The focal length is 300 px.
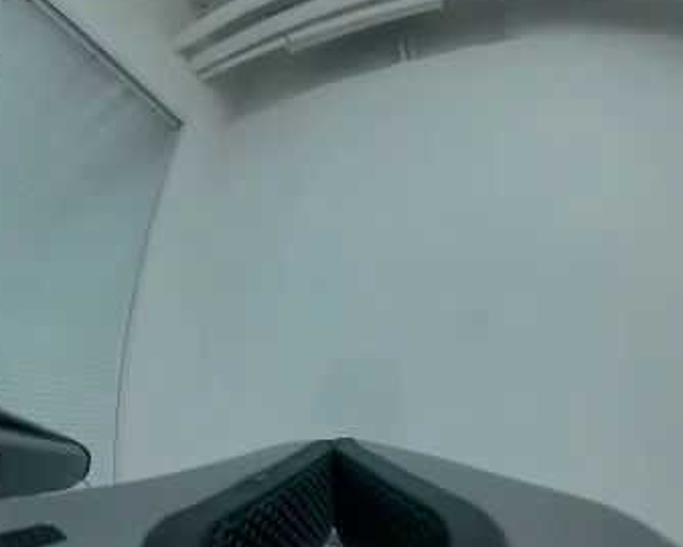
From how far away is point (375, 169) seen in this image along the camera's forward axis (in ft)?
3.997

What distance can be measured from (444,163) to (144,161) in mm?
1312

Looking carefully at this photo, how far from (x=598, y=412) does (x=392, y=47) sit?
1894 millimetres

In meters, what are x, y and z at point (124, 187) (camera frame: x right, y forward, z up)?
(-0.931, 1.141, 0.380)

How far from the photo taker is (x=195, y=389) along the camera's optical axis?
45.04 inches

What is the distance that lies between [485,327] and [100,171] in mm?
1538

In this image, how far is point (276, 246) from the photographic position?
1.262 m

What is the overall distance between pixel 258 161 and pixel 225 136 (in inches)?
16.50

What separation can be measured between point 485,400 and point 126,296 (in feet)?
4.440

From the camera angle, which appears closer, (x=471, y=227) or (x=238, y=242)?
(x=471, y=227)

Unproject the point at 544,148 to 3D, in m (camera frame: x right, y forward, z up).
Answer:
(0.743, 0.970, 0.467)

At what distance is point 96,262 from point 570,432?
1676 mm

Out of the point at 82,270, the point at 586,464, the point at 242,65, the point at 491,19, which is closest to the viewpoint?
the point at 586,464

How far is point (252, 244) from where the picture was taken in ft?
4.325

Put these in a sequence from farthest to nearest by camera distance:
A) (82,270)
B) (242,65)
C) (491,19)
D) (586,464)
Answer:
(242,65)
(491,19)
(82,270)
(586,464)

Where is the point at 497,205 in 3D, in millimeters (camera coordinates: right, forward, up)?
(530, 969, 235)

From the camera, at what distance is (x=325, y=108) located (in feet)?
4.874

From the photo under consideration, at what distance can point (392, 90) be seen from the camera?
135.9 cm

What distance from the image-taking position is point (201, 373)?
116.6 centimetres

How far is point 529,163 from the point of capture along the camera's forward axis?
0.974 meters

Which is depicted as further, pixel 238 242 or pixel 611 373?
pixel 238 242

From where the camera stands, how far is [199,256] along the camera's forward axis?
1440 mm

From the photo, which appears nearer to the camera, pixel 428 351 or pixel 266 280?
pixel 428 351
